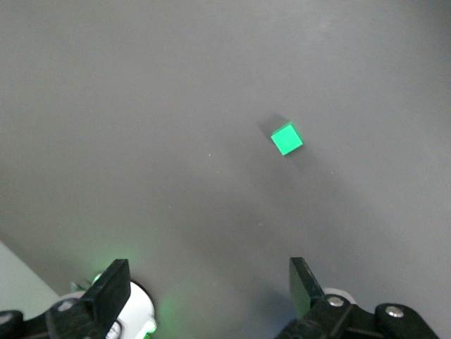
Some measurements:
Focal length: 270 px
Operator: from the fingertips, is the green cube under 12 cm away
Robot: no
